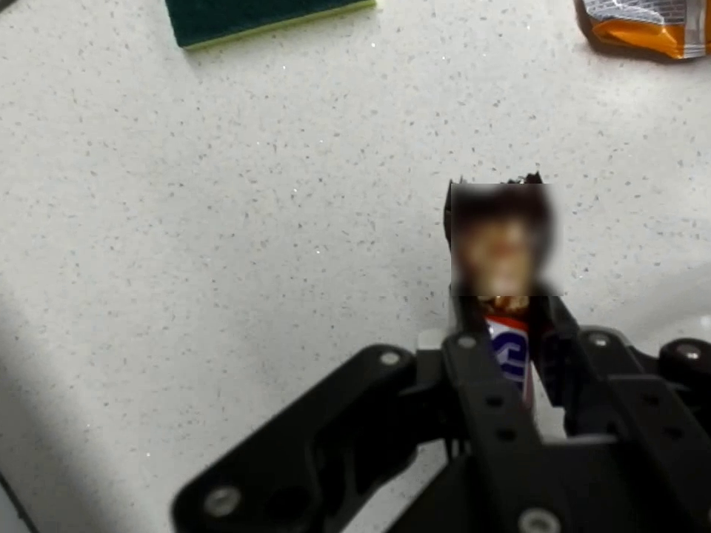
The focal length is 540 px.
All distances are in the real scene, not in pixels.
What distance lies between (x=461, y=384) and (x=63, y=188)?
0.321m

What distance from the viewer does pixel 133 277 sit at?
0.347 meters

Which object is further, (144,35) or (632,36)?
(144,35)

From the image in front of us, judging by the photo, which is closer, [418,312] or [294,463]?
[294,463]

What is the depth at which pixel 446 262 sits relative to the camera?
12.02 inches

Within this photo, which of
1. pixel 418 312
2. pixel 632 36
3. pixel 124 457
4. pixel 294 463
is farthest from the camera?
pixel 124 457

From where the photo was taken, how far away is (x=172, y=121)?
0.327 m

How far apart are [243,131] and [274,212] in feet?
0.161

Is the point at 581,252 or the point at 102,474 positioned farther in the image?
the point at 102,474

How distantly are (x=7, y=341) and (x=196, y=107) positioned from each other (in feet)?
0.653

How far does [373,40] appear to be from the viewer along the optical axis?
29.6 cm

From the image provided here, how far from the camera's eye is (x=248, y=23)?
29.6cm

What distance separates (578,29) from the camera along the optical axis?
273 mm

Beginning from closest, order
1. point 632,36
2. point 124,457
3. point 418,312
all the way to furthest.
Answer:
point 632,36 < point 418,312 < point 124,457

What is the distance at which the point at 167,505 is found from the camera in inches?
14.34

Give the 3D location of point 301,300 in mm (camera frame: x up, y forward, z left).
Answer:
(-20, 326, 31)

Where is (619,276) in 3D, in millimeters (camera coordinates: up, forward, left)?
(-5, 285, -144)

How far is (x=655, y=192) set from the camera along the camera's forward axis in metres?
0.276

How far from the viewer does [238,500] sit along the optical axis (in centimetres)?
8.5

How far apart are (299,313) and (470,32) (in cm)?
18.4

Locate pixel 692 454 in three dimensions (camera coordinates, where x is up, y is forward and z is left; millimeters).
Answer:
(-29, 81, -53)

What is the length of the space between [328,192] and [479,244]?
0.160m
